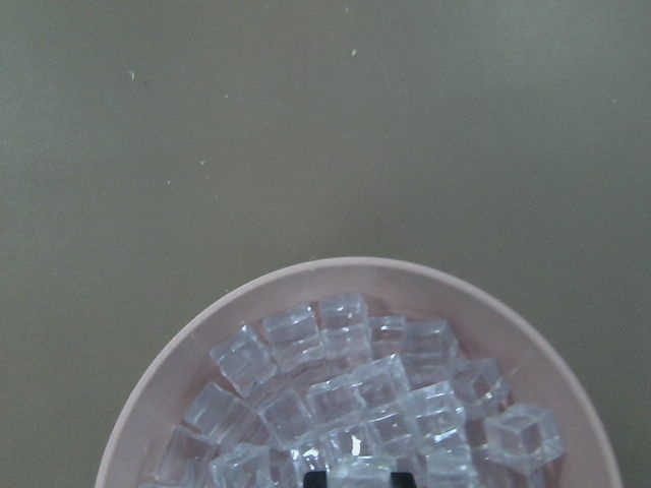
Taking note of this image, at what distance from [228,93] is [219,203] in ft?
0.258

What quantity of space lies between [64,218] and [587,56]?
14.17 inches

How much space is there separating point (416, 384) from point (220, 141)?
0.647ft

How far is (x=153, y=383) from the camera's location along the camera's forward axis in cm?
18.8

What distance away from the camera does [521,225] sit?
0.956 feet

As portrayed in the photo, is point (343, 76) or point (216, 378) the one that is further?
point (343, 76)

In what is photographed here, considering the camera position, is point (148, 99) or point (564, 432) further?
point (148, 99)

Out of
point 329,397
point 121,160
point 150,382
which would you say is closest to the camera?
point 150,382

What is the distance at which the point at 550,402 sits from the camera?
198 mm

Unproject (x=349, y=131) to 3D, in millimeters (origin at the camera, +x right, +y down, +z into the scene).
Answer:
(15, -75, 310)

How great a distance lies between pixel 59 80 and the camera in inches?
12.86

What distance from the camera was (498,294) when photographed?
11.12 inches

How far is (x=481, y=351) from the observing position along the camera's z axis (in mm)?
217

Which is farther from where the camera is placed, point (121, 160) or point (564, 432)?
point (121, 160)

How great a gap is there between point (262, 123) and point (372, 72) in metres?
0.082

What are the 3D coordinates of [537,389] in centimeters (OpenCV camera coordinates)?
(9.0, 6.1, 20.2)

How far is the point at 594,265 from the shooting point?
284 mm

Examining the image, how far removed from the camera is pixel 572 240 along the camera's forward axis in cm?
28.8

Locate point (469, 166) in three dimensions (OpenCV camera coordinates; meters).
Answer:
(0.091, -0.051, 0.302)

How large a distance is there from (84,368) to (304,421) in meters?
0.150

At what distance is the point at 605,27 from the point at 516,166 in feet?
0.397

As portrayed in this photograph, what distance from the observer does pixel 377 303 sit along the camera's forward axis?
22.4 cm

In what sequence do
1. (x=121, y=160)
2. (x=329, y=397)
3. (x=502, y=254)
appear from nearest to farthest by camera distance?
(x=329, y=397), (x=502, y=254), (x=121, y=160)
